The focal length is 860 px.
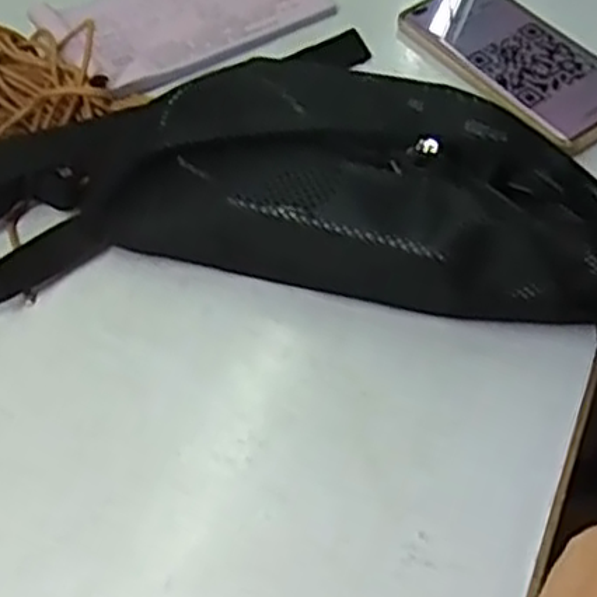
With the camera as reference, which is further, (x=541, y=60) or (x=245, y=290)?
(x=541, y=60)

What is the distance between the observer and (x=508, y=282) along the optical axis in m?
0.422

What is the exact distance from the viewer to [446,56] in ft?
1.873

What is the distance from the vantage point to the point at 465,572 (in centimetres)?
38.2

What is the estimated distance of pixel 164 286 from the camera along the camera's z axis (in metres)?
0.471

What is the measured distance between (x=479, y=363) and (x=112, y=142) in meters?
0.243

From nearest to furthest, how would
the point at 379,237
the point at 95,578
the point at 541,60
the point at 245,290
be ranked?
the point at 95,578 < the point at 379,237 < the point at 245,290 < the point at 541,60

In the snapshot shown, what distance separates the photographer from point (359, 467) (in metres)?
0.413

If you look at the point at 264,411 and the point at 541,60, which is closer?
the point at 264,411

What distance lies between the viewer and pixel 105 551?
392 millimetres

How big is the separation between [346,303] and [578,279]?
0.118 meters

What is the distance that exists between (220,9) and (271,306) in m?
0.256

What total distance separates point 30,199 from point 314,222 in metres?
0.181

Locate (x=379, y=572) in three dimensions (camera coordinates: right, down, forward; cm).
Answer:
(3.5, 11.9, 38.4)

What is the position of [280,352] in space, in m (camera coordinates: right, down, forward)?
(-0.009, 0.028, 0.449)

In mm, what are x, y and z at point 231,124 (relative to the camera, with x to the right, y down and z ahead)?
(-35, -92, 448)

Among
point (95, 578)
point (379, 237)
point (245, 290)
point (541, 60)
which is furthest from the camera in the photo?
point (541, 60)

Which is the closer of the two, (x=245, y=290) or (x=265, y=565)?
(x=265, y=565)

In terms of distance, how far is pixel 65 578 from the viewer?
38.5 centimetres

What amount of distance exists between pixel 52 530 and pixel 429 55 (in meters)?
0.381

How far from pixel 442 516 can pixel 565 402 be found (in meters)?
0.082

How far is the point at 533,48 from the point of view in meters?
0.560

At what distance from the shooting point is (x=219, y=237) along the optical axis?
45.8 cm
